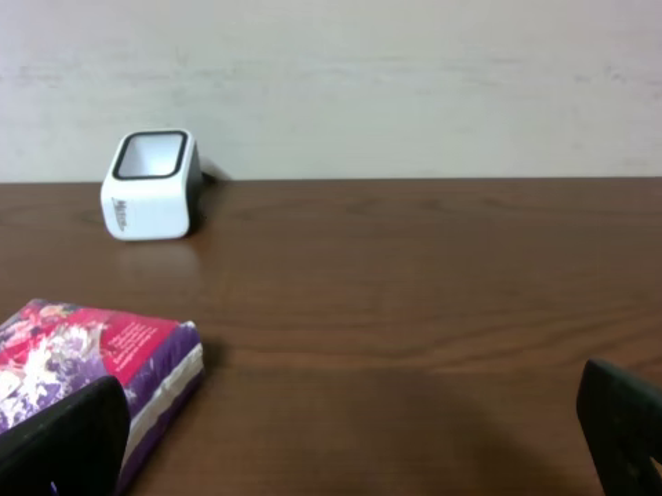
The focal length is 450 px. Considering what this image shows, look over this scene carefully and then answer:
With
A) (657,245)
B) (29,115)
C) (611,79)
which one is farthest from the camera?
(29,115)

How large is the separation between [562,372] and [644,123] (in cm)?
41.7

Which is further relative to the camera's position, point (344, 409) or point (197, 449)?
point (344, 409)

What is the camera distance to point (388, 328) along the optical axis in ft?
1.159

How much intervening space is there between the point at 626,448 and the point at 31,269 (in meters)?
0.508

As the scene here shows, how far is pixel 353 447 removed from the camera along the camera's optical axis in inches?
10.43

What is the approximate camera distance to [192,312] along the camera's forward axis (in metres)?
0.380

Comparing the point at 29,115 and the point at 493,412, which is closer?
the point at 493,412

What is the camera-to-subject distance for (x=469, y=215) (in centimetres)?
51.2

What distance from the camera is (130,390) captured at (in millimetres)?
240

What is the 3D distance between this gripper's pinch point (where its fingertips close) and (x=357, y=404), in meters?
0.208

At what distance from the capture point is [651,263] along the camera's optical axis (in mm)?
414

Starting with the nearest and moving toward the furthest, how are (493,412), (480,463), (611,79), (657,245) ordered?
(480,463)
(493,412)
(657,245)
(611,79)

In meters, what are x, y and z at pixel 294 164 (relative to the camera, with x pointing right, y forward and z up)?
(-0.049, 0.606, 0.113)

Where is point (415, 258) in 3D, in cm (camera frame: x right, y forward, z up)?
(8.4, 43.9, -1.0)

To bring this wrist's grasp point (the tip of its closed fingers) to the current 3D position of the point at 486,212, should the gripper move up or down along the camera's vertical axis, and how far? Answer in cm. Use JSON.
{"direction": "up", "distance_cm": 7.5}

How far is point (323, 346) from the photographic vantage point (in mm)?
339

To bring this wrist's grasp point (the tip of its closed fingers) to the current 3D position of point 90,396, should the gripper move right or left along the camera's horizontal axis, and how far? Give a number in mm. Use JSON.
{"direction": "left", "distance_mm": 47}

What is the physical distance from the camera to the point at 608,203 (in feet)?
1.728

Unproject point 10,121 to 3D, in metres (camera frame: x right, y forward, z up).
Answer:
(-0.426, 0.599, 0.168)

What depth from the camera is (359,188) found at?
58.7cm

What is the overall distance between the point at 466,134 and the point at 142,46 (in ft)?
1.358

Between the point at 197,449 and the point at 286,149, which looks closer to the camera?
the point at 197,449

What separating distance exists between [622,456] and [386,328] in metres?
0.273

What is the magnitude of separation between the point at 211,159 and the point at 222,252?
0.201 m

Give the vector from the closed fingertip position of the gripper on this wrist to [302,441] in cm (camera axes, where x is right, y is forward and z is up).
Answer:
(-1.9, 17.5, -8.2)

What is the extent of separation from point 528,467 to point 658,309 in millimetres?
207
